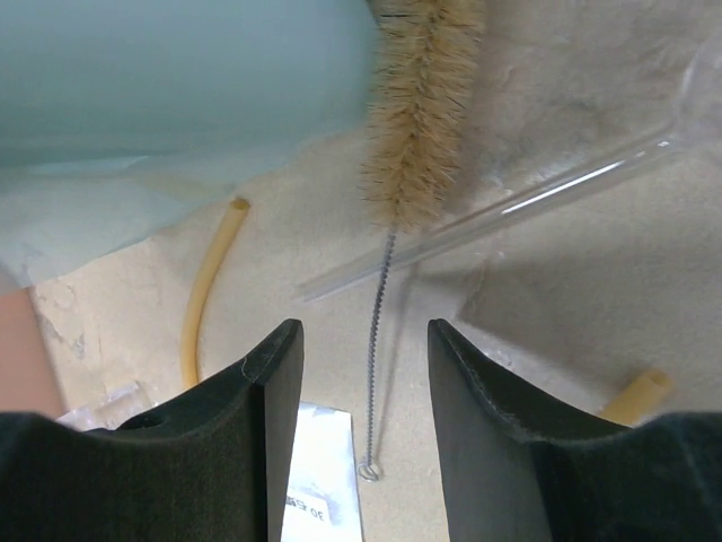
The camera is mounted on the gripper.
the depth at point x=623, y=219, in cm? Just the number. 12.2
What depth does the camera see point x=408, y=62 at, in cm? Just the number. 13.1
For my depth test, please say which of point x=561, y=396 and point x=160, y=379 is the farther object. point x=160, y=379
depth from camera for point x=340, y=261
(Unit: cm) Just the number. 18.0
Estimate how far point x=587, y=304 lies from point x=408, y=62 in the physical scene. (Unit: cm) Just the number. 8.1
